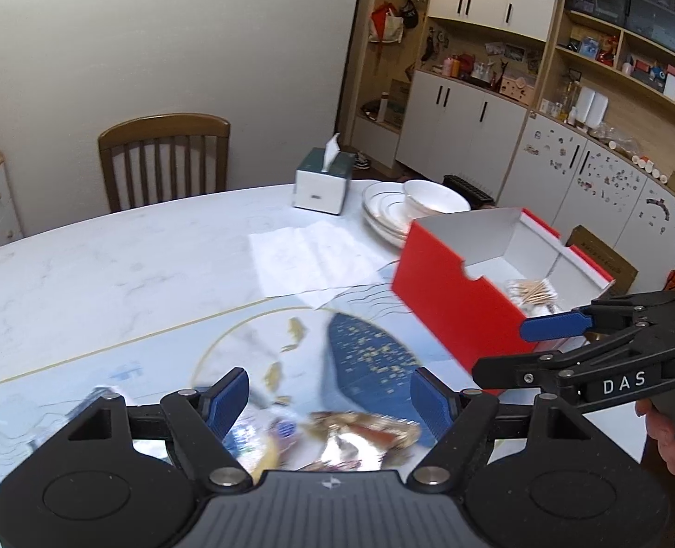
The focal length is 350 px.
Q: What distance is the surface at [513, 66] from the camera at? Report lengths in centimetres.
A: 192.9
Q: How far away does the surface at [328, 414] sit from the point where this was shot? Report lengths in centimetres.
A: 26.6
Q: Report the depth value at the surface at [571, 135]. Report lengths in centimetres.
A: 152.6
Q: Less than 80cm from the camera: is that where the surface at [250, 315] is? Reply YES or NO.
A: YES
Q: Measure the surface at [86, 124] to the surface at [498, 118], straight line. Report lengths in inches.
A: 85.5
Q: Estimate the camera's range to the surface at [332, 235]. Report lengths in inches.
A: 21.6
